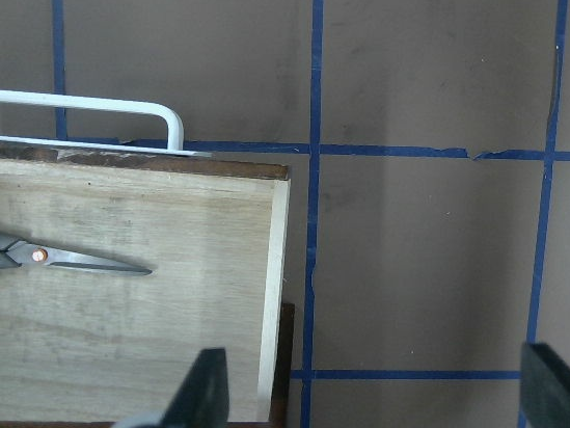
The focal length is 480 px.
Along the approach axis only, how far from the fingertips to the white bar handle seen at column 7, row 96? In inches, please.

Looks like 6.4 inches.

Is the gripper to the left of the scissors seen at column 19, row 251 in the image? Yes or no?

No.

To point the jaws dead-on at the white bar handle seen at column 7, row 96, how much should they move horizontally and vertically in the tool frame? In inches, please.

It's 8.9 inches to the left and 3.9 inches up.

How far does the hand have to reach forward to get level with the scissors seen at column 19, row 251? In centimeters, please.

Around 18.5 centimeters to go.

